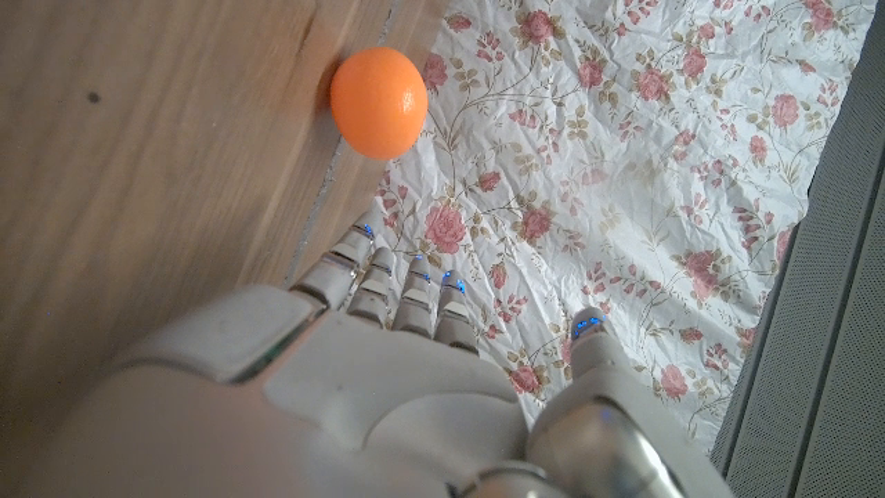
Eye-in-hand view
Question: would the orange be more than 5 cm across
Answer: Yes

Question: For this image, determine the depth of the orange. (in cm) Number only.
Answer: 21.8

